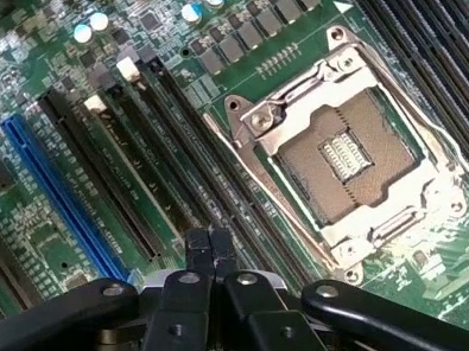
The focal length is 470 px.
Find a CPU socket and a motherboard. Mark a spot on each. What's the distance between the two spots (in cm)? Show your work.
CPU socket: pixel (346, 153), depth ~ 20.9 cm
Motherboard: pixel (242, 69), depth ~ 21.3 cm
Gap in the image plane ~ 6.0 cm
Depth gap = 21.3 - 20.9 = 0.4 cm
Distance = sqrt(gap in the image plane**2 + depth gap**2) = sqrt(6.0**2 + 0.4**2) = 6.0 cm
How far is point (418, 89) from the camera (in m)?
0.208
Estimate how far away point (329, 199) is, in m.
0.208
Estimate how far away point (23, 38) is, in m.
0.218
